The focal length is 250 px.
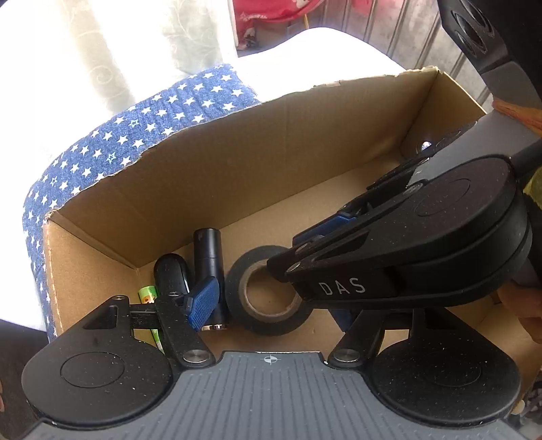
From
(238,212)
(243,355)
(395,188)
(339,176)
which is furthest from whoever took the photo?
(339,176)

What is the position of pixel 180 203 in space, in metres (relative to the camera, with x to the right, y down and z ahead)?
(-0.059, -0.013, 0.157)

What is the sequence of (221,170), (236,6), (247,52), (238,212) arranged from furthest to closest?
(247,52) > (236,6) > (238,212) > (221,170)

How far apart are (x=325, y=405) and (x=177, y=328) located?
5.1cm

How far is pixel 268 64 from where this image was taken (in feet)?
1.02

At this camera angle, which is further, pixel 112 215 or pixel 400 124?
pixel 400 124

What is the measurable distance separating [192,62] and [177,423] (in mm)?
1037

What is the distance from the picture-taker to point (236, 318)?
6.82 inches

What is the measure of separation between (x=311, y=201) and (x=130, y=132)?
22.8 centimetres

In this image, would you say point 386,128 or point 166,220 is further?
point 386,128

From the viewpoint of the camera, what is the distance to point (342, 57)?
1.065 ft

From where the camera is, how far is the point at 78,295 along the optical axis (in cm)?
10.2

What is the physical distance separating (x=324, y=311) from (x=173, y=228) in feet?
0.42

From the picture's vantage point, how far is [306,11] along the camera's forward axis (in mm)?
834

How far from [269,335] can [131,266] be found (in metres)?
0.12

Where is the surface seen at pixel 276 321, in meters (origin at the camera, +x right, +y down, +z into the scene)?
(0.003, 0.069, 0.172)

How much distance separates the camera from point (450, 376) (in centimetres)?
4.5

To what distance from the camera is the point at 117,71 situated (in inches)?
21.04

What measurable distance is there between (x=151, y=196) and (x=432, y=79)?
231mm

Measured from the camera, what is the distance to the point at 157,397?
44 millimetres

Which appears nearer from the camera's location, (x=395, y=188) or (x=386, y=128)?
(x=395, y=188)

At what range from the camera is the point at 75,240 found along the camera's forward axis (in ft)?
0.39

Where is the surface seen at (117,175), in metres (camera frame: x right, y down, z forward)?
(-0.080, -0.025, 0.113)
